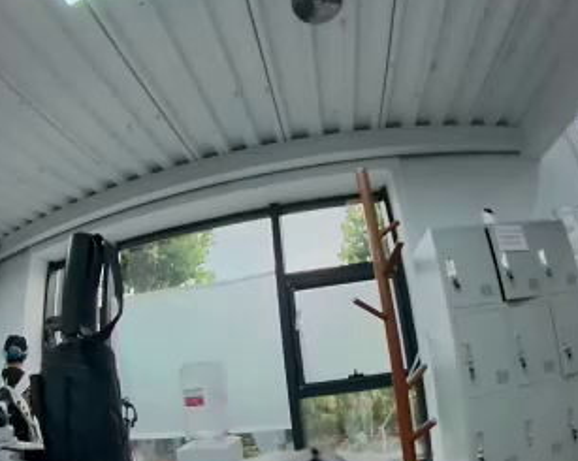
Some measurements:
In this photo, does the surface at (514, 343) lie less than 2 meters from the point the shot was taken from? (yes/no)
Yes.
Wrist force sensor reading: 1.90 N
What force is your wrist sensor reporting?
My wrist force sensor reads 1.90 N.
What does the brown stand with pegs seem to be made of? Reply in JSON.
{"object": "brown stand with pegs", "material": "wood"}
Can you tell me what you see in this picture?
I see a room with a ribbed pale ceiling, a dark-framed window with trees outside, a brown stand with pegs, pale lockers on the right and a tall black object with a strap on the left.
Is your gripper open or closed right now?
Can't tell; it's not visible
